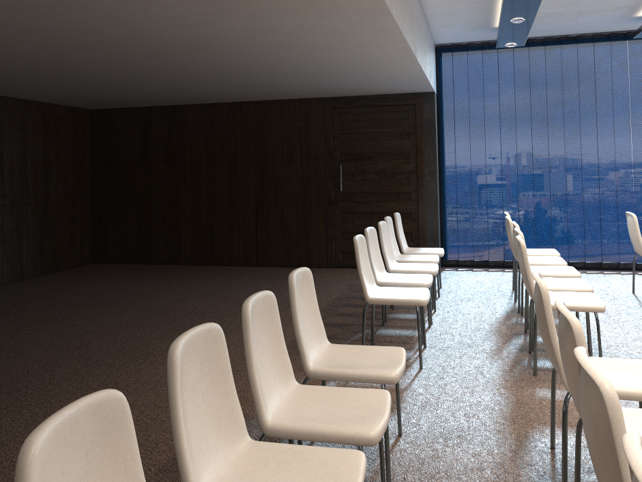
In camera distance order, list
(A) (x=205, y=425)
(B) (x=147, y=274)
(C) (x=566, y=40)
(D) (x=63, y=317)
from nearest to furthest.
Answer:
(A) (x=205, y=425), (D) (x=63, y=317), (C) (x=566, y=40), (B) (x=147, y=274)

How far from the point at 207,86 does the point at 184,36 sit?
107 inches

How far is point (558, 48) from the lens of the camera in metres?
7.81

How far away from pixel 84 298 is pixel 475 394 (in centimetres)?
481

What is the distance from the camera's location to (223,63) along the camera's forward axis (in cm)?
565

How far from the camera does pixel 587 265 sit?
8046mm

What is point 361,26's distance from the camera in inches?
167

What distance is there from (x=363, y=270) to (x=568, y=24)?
4.67 metres

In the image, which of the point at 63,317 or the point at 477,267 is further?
the point at 477,267

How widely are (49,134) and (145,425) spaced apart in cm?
634

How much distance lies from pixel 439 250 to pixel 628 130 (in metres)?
3.20

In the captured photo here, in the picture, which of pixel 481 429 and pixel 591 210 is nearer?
pixel 481 429

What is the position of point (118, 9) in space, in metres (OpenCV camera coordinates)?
(-1.31, -1.48, 3.67)

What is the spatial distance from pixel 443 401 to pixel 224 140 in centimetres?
609

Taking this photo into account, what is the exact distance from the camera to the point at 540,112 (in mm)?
7963

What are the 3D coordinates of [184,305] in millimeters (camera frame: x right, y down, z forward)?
(-1448, 670, 6527)

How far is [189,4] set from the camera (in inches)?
141

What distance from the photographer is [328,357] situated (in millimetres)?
3148

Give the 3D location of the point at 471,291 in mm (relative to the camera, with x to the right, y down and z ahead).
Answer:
(1699, 560, 6913)

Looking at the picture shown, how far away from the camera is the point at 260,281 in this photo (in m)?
7.81

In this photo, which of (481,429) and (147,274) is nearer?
(481,429)

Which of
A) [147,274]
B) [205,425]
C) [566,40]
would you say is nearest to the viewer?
[205,425]

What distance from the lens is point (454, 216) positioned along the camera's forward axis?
8.44 meters
